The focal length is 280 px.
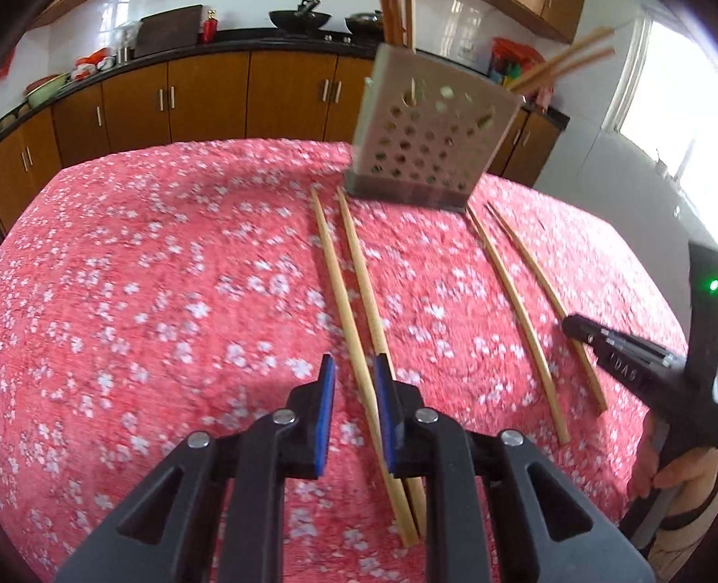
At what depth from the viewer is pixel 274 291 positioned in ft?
0.521

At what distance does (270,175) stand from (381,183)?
0.347ft

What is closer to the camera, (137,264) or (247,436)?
(247,436)

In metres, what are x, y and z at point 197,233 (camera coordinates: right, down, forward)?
(-0.116, -0.042, 0.176)

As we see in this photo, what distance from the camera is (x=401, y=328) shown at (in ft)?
0.531

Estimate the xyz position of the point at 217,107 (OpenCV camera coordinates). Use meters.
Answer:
(-0.610, -0.802, 0.910)

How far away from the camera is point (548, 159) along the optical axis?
1.467m

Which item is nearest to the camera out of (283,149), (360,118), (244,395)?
(244,395)

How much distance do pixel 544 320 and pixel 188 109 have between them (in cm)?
138.5

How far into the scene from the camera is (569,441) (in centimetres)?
12.7

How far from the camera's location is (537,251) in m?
0.269

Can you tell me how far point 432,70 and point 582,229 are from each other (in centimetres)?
43.4

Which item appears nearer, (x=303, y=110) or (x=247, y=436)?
(x=247, y=436)

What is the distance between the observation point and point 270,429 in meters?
0.070

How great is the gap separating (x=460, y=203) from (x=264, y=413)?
25.4 centimetres

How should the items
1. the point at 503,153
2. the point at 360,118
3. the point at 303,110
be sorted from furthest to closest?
the point at 503,153, the point at 303,110, the point at 360,118

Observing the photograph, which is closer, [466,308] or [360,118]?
[466,308]

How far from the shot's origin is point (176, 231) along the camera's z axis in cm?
17.3

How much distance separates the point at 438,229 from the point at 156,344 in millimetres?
232

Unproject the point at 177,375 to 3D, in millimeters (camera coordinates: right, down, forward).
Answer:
(-89, 41, 113)

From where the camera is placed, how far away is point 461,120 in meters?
0.189

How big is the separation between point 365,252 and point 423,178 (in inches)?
3.91

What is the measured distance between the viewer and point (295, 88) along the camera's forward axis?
95.6cm
